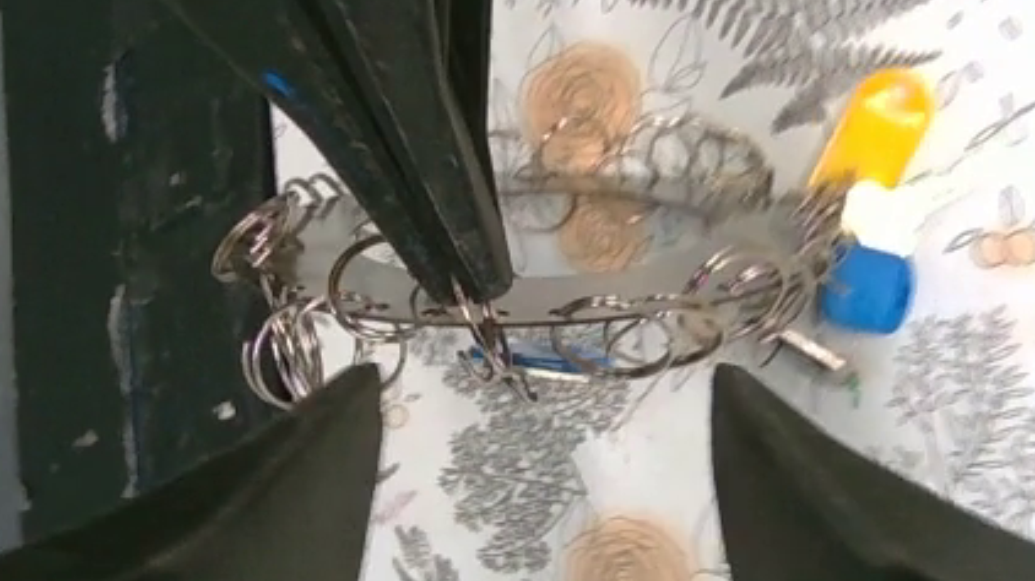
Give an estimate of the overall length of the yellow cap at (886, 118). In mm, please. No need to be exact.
36

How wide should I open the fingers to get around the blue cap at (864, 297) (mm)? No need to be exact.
22

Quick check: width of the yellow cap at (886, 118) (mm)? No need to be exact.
21

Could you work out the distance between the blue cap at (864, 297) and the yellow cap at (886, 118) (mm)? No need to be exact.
51

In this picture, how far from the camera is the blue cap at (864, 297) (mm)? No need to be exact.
255

